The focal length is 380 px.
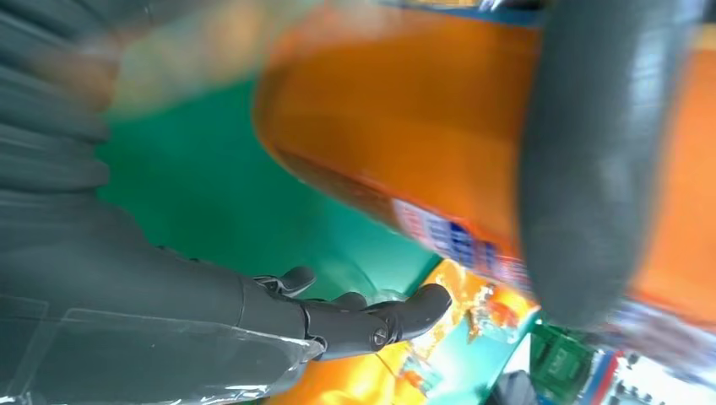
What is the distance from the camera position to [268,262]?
271 mm

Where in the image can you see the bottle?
(406,110)

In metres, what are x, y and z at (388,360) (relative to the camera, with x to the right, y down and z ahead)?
(0.026, 0.134, 0.319)

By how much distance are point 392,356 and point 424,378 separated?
107 millimetres

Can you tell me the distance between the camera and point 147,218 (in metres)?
0.203

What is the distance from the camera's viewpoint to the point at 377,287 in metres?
0.381

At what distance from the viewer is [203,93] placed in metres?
0.204

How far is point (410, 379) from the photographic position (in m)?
0.391

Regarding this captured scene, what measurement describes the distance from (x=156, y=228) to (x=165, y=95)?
0.072 m

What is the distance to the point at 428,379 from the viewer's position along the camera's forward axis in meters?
0.408

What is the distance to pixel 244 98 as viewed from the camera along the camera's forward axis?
0.727 ft

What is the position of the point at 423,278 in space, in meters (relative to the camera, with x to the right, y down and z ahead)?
(0.077, 0.089, 0.445)

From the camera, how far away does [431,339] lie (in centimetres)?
47.6
